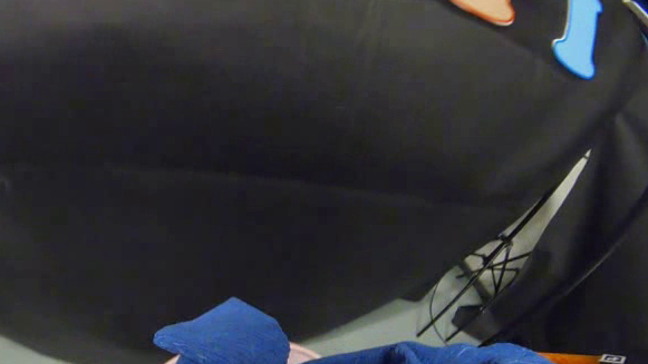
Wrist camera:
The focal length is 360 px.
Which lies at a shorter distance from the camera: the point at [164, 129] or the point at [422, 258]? The point at [164, 129]
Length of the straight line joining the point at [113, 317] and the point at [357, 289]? About 51.2 cm
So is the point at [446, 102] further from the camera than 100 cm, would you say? No
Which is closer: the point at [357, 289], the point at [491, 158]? The point at [491, 158]
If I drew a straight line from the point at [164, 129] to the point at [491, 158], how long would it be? About 50.7 cm
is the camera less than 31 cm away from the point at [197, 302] No
